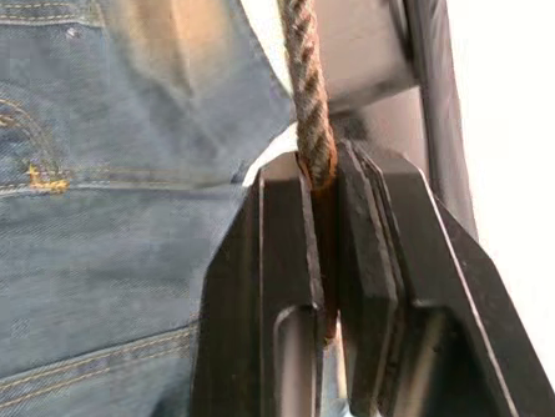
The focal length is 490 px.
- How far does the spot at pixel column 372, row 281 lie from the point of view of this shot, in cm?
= 6.4
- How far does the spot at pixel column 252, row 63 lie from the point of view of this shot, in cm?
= 45.4
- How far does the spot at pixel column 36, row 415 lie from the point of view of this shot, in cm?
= 17.8
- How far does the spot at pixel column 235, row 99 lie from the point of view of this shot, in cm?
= 39.9
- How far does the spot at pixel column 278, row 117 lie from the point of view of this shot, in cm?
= 47.0
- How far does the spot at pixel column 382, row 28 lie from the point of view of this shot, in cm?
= 52.8
